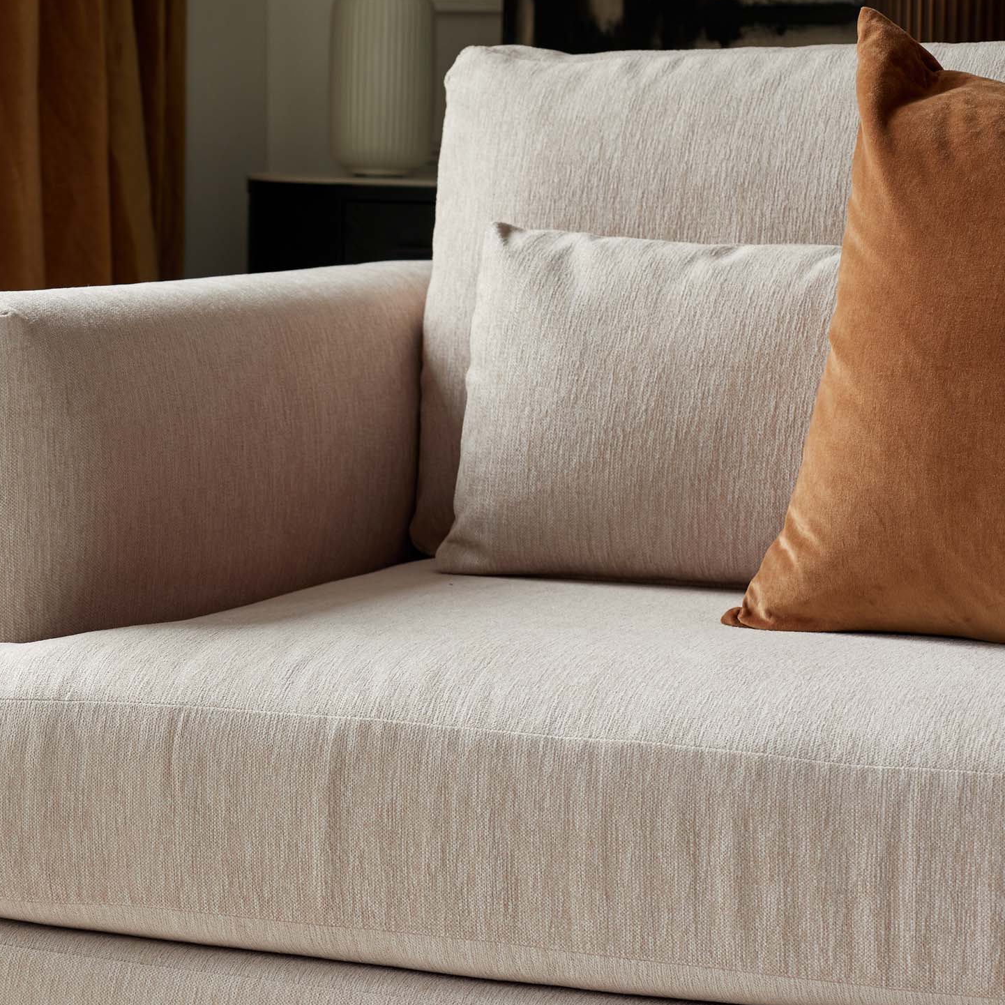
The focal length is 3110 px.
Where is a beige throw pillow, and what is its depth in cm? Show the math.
Location: (635, 406)
Opposite edges: (437, 560), (836, 249)
Size in the image = √((836 − 437)² + (560 − 249)²) = 506 px
True size ≈ 51.0 cm
Depth = focal length × true size ÷ size in the image = 3110 × 51.0 ÷ 506 = 313.5 cm
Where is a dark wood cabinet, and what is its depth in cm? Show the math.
Location: (337, 221)
Opposite edges: (247, 225), (432, 216)
Size in the image = √((432 − 247)² + (225 − 216)²) = 185 px
True size ≈ 28.7 cm
Depth = focal length × true size ÷ size in the image = 3110 × 28.7 ÷ 185 = 482.5 cm
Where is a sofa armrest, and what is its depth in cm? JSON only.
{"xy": [156, 447], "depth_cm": 292.1}
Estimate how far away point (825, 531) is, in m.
2.82
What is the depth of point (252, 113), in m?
5.32
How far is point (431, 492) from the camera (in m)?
3.35
